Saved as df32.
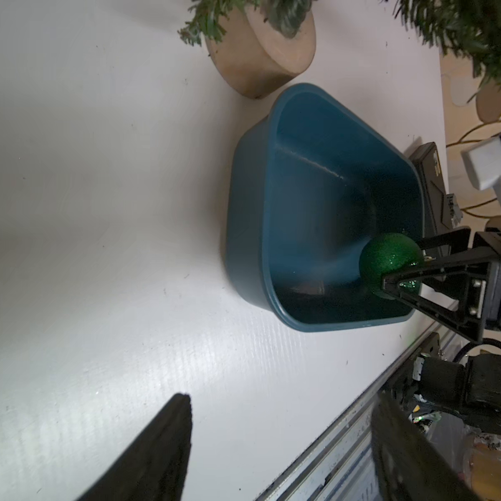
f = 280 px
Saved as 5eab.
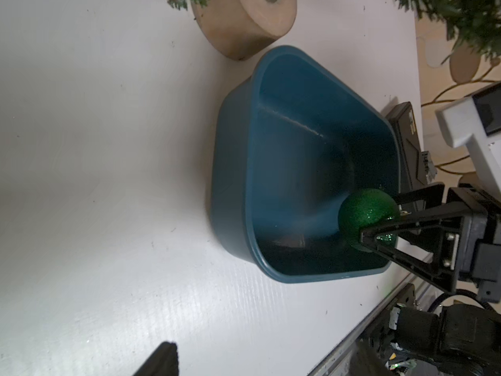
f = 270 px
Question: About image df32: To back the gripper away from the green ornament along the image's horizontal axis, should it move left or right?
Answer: Left

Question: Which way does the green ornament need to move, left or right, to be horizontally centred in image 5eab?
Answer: Left

